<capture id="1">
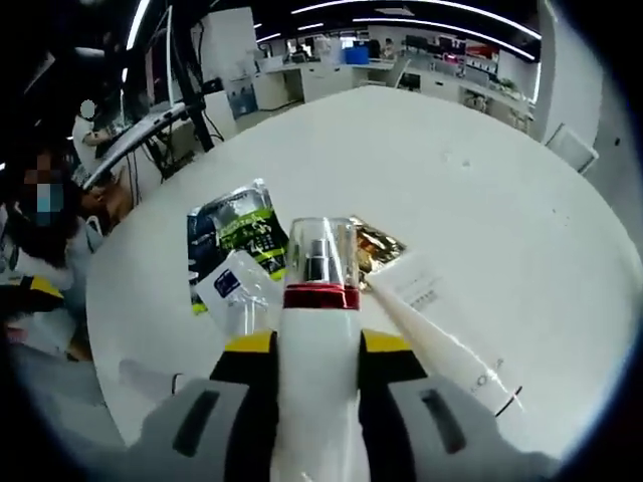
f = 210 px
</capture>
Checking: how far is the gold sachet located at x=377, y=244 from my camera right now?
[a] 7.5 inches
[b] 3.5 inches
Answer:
[a] 7.5 inches
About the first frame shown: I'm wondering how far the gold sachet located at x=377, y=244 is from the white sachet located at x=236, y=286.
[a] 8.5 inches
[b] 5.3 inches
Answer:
[b] 5.3 inches
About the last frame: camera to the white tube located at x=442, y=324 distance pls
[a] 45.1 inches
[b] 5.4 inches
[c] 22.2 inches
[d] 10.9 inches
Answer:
[b] 5.4 inches
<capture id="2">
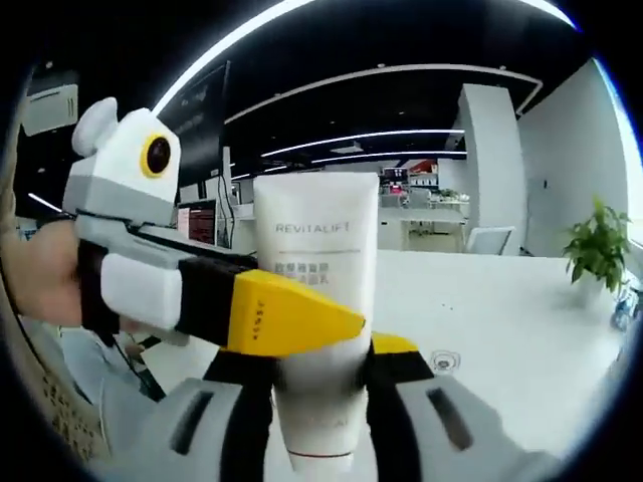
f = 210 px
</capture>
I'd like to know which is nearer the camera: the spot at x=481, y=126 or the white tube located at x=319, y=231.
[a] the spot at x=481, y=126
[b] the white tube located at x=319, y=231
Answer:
[b] the white tube located at x=319, y=231
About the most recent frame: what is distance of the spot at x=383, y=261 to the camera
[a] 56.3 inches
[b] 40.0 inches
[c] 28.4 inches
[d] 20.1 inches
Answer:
[b] 40.0 inches
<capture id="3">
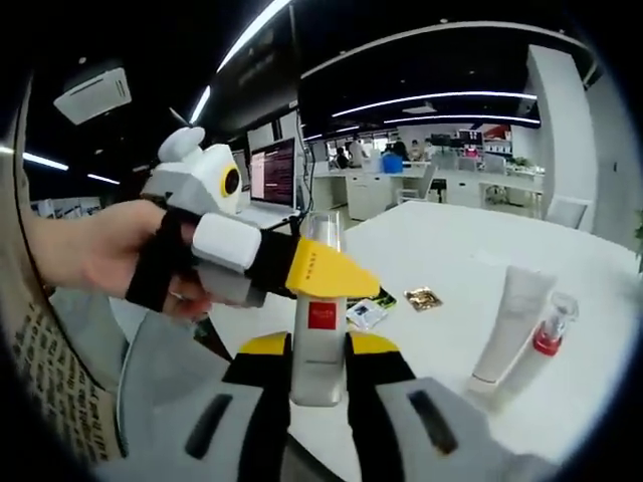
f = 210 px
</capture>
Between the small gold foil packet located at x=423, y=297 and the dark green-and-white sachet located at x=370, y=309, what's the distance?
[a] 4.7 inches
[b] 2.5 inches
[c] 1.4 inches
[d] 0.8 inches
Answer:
[a] 4.7 inches
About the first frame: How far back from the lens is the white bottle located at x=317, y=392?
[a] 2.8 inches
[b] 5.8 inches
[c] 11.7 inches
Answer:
[a] 2.8 inches
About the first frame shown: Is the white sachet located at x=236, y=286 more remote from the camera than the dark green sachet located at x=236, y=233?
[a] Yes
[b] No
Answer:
[b] No
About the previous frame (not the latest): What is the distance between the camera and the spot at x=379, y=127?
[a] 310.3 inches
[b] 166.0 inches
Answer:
[b] 166.0 inches
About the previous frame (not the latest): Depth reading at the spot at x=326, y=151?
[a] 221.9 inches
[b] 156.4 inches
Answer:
[a] 221.9 inches
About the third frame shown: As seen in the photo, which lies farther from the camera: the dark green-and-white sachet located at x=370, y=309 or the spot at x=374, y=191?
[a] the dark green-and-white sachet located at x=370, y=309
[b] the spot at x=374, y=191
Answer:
[b] the spot at x=374, y=191
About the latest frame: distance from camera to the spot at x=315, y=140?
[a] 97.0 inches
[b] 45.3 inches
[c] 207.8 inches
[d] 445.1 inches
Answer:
[c] 207.8 inches
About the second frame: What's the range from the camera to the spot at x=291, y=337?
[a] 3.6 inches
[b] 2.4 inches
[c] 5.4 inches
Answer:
[b] 2.4 inches
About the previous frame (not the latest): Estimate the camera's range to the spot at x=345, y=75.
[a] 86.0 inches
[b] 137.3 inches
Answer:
[a] 86.0 inches
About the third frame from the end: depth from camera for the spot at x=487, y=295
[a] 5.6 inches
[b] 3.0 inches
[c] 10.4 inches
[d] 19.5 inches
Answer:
[a] 5.6 inches
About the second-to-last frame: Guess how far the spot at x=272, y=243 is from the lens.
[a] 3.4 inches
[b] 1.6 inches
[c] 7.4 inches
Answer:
[a] 3.4 inches
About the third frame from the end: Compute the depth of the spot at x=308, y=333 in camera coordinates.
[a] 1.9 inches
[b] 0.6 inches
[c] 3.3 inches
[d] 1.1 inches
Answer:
[c] 3.3 inches
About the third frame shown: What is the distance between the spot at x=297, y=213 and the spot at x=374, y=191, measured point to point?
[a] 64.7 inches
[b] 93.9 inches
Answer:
[b] 93.9 inches
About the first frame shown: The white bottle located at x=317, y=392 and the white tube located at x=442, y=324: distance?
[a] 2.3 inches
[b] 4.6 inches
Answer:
[b] 4.6 inches
